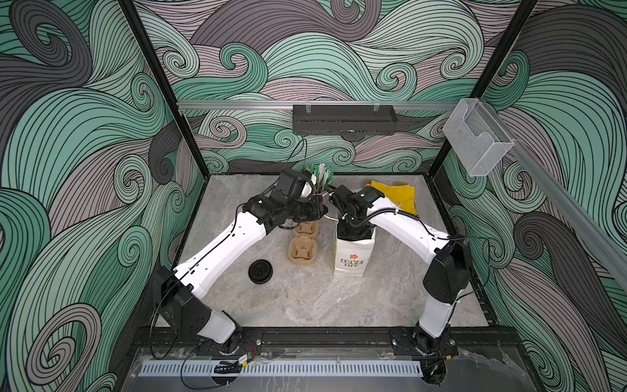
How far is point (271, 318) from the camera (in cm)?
80.1
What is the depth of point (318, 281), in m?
0.88
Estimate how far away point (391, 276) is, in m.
0.90
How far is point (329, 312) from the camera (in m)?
0.81
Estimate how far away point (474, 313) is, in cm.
81.0
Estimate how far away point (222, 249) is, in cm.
45.9
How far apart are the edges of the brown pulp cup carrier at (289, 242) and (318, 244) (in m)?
0.11
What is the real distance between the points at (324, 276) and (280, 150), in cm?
63.1
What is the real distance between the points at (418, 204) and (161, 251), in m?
1.11
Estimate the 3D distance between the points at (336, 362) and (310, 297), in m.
0.20
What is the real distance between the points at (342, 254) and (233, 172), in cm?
77.1
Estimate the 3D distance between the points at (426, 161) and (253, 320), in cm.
106.9
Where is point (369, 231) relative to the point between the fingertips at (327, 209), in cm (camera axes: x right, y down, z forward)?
12.0, 6.0, -4.6
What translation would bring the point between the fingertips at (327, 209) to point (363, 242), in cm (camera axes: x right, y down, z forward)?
10.4, 9.3, -4.8
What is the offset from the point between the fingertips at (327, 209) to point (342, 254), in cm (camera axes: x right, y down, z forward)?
5.4, 15.0, 3.7
